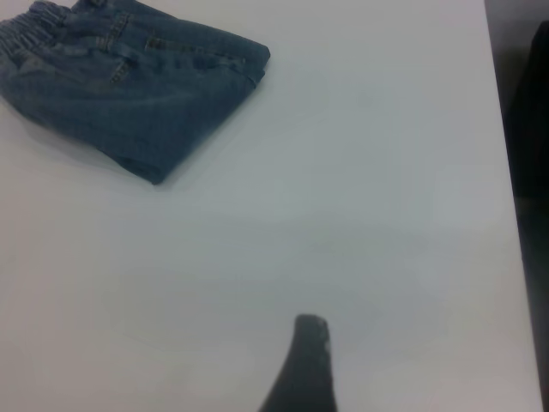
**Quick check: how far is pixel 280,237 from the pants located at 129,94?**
0.217 m.

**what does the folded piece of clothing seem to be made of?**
denim

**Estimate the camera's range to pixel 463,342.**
0.429 m.

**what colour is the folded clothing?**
blue

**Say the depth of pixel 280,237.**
0.479 m.

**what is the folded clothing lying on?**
a table

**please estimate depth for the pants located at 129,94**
0.535 m.

